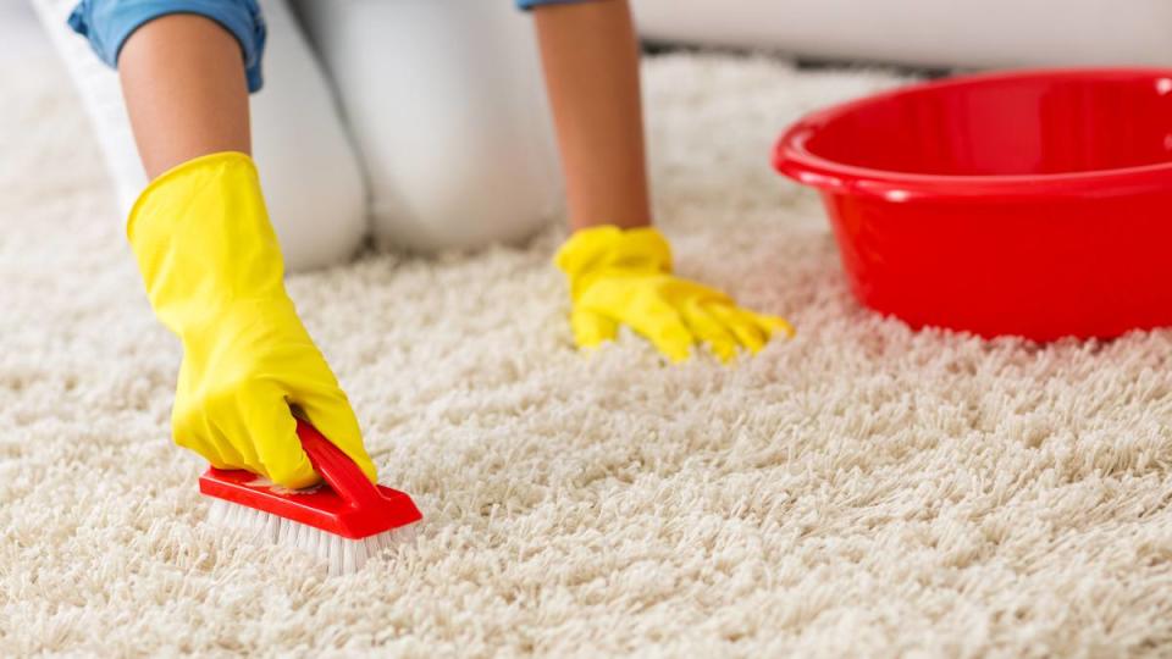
[request] So how far away from us is the scrub brush in this picture in feet?
[reply] ~4.1 feet
[request] Need to know how long the scrub brush is before moving on. [feet]
[reply] ~0.5 feet
[request] 0.6 feet: is the scrub brush wider than that? Reply YES or NO.
[reply] NO
